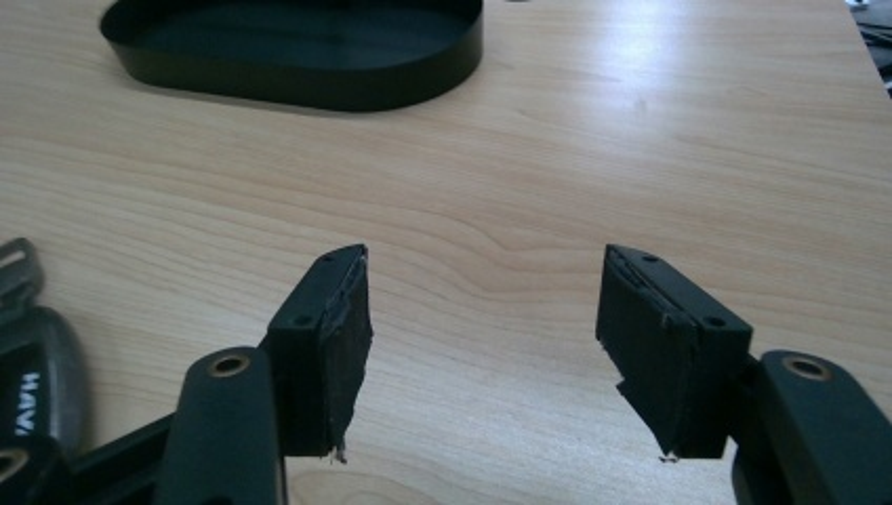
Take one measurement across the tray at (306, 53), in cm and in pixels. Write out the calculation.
Real size ~ 25.6 cm
Edges: (118, 55), (480, 55)
Apparent size = 480 - 118 = 362 px
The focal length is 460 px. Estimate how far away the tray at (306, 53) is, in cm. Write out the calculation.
Distance from the camera = focal length * real size / apparent size = 460 * 25.6 / 362 = 32.5 cm
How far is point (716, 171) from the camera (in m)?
0.24
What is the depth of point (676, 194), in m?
0.23
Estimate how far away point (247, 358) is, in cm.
6.8
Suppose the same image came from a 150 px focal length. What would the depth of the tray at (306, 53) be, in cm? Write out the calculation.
Distance from the camera = focal length * real size / apparent size = 150 * 25.6 / 362 = 10.6 cm
